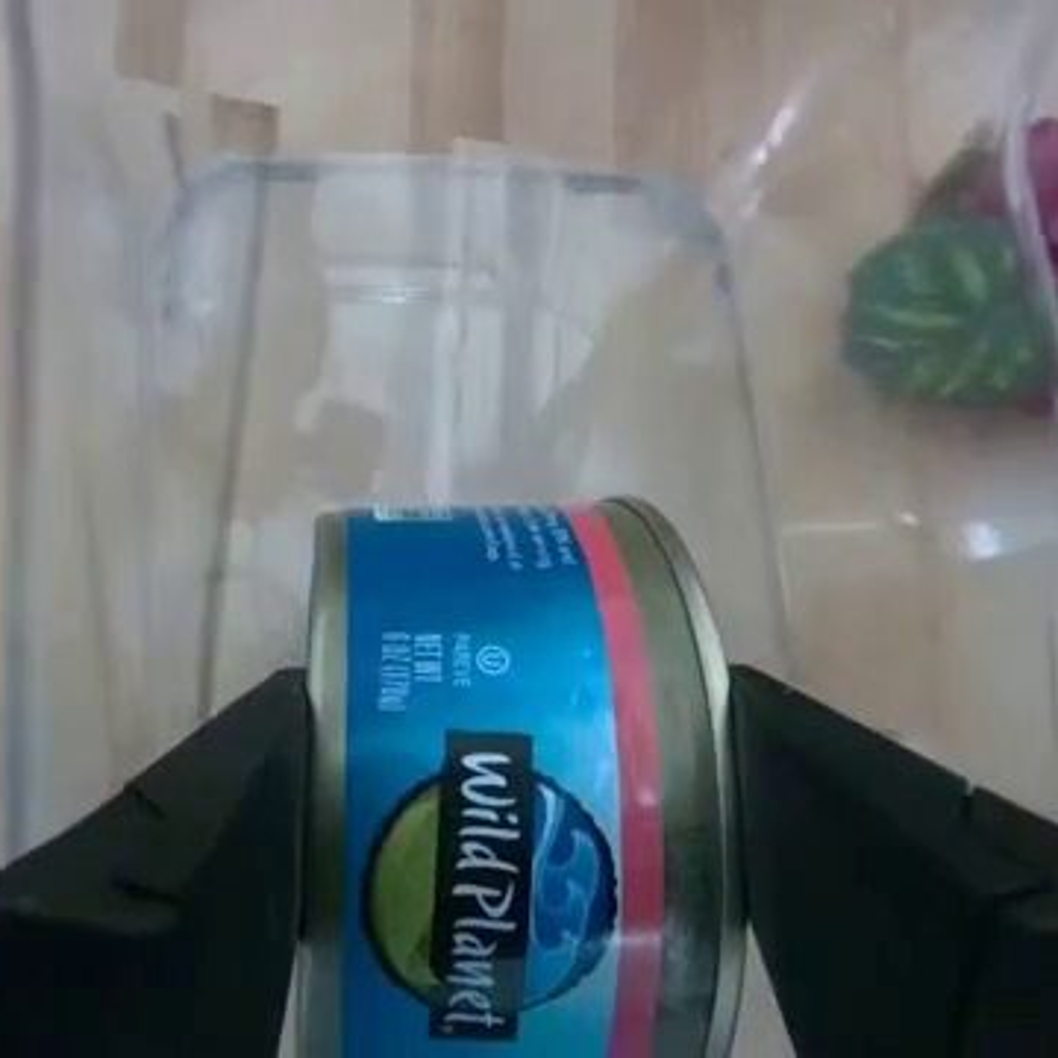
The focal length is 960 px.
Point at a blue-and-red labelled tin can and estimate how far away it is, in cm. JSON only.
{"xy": [524, 886], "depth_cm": 9.0}
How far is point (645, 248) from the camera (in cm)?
24.8
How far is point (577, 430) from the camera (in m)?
0.23
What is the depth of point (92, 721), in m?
0.20
